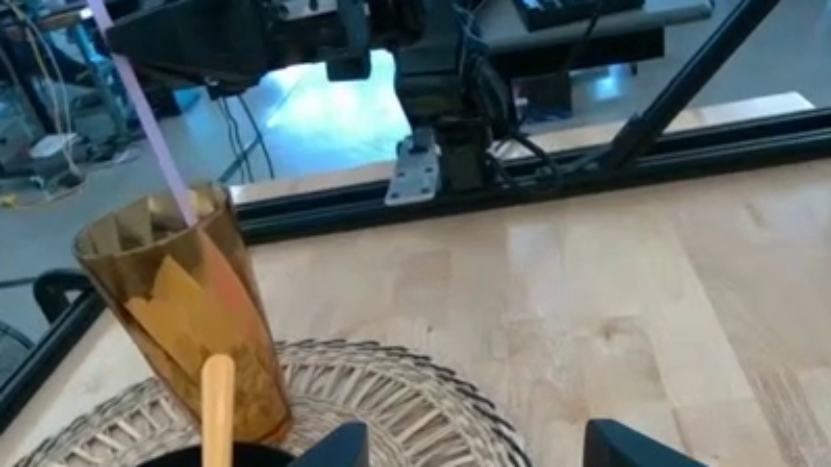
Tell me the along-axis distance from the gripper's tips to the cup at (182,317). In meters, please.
Along the tool axis, the cup at (182,317) sits beyond the tool tip by 0.244 meters.
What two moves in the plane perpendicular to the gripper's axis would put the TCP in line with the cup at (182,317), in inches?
The alignment correction needed for the cup at (182,317) in the gripper's frame is 5.2 inches left and 2.5 inches down.
